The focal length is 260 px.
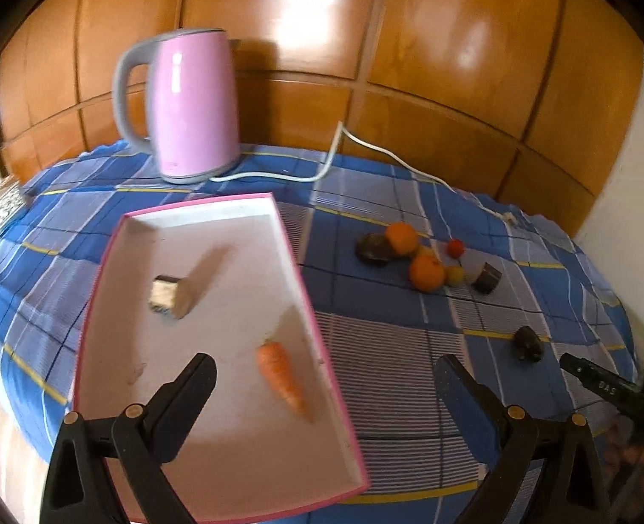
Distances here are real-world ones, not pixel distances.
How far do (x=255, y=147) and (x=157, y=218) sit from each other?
0.265 metres

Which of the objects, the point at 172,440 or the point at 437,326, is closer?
the point at 172,440

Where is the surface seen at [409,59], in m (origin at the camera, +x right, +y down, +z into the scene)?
(0.155, -0.370, 0.349)

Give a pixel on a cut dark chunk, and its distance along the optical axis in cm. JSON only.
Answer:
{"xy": [170, 297], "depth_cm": 17.4}

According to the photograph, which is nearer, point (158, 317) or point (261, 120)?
point (158, 317)

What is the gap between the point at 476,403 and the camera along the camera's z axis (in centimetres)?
6.4

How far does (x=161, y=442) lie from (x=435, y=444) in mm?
178

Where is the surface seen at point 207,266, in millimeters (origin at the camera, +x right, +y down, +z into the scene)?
(-110, 3, 233)

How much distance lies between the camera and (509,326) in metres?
0.244

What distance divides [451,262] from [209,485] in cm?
34.3

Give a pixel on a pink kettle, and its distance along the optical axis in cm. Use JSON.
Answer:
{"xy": [191, 109], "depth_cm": 27.6}

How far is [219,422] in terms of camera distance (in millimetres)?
138

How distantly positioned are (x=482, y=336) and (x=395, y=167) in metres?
0.348

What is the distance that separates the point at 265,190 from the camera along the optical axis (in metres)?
0.347

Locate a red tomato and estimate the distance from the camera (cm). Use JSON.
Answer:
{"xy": [455, 247], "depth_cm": 30.9}

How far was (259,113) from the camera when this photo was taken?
450 millimetres

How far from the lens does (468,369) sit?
197 mm

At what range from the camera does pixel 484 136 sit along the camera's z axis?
423mm

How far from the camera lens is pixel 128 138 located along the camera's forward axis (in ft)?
0.874

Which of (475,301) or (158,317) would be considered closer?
(158,317)

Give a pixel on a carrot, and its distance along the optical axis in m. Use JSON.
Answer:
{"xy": [281, 382], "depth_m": 0.154}

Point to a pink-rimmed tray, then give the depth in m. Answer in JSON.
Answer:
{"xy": [303, 296], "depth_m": 0.190}
